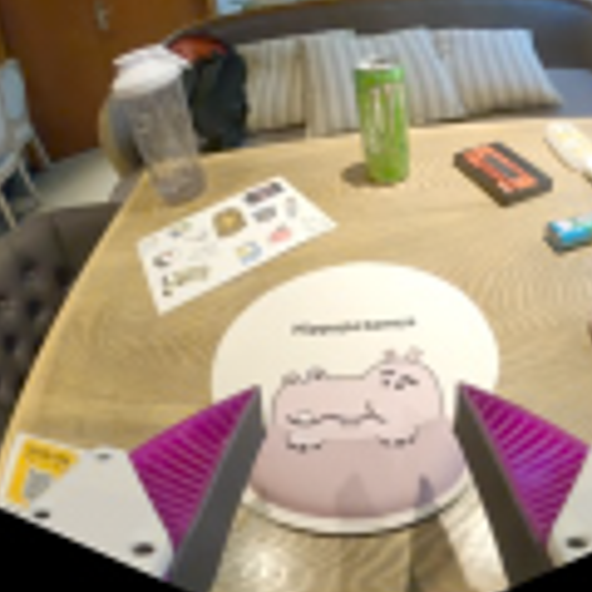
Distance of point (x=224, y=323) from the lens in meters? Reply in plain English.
Roughly 0.404 meters from the viewpoint.

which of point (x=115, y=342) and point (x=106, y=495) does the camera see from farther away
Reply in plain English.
I think point (x=115, y=342).

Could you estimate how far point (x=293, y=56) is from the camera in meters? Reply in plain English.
It's about 1.275 meters away.

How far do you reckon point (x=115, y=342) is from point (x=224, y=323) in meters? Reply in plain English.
My estimate is 0.119 meters.

